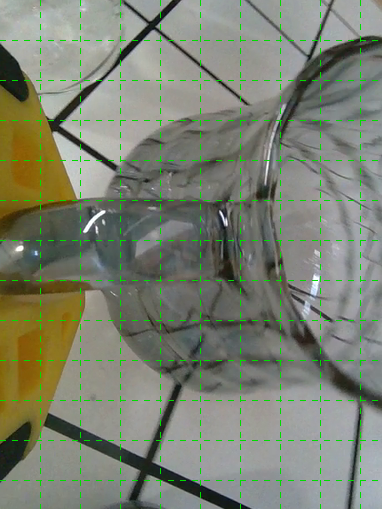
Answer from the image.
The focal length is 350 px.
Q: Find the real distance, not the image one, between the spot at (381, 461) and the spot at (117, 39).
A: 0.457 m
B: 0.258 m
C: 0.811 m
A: B
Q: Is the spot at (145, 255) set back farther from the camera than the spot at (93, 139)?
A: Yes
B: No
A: B
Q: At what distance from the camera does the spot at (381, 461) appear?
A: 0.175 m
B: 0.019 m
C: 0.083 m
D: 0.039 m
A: A
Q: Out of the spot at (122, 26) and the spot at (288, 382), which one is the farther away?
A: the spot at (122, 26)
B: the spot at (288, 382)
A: A
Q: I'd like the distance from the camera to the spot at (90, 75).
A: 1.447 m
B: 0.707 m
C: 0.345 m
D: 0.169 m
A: D
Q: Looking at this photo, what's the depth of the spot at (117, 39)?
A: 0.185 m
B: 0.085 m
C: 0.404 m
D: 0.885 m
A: A
